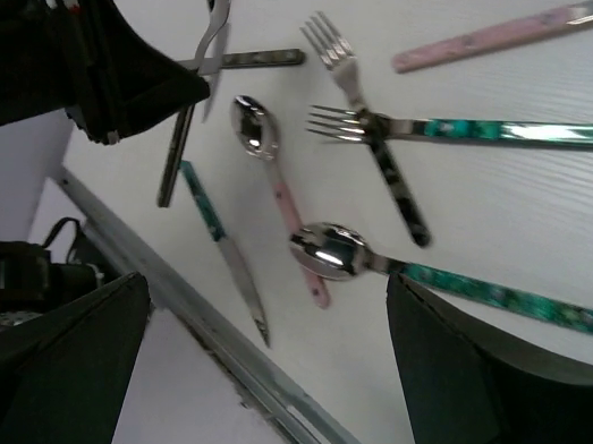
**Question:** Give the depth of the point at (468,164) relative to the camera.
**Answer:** Around 29.2 cm.

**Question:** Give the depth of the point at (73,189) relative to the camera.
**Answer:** Around 70.7 cm.

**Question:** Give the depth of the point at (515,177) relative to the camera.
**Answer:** Around 27.2 cm.

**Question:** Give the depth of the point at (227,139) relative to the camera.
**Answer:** Around 45.8 cm.

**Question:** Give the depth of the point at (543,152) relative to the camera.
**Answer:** Around 26.4 cm.

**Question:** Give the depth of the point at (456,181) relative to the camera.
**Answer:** Around 29.5 cm.

